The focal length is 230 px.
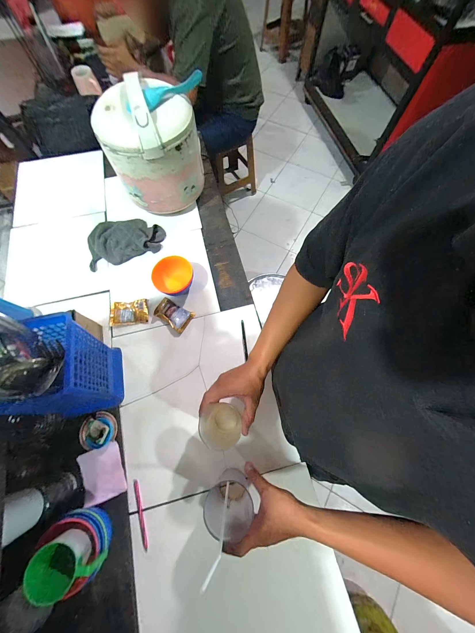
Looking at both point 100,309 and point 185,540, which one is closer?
point 185,540

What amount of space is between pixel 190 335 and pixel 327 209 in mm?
1834

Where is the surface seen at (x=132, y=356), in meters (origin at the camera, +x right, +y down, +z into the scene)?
(-0.276, 0.104, 0.608)

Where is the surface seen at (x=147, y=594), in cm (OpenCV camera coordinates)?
(-17.7, 54.8, 45.5)

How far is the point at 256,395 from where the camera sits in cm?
44.2

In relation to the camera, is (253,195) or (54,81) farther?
(253,195)

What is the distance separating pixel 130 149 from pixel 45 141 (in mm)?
649

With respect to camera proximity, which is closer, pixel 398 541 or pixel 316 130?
pixel 398 541

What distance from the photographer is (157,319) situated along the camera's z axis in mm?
646

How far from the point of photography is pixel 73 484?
476 mm

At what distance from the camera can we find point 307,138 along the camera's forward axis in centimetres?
215.4

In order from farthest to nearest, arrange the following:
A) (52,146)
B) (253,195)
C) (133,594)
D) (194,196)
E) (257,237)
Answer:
(253,195) > (257,237) > (52,146) > (194,196) > (133,594)

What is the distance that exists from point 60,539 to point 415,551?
540 mm

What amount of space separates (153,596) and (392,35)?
266.8 cm

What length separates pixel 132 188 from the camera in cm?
67.2

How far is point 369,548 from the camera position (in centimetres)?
31.6

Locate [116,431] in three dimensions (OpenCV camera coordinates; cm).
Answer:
(-28.0, 26.5, 53.5)

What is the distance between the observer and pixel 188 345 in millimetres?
620

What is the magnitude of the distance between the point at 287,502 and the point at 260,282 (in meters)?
1.084

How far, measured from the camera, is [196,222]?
30.84 inches

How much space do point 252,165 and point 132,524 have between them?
2.262 metres

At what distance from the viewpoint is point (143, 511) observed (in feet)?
1.651

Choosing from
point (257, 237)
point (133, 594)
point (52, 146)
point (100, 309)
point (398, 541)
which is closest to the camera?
point (398, 541)
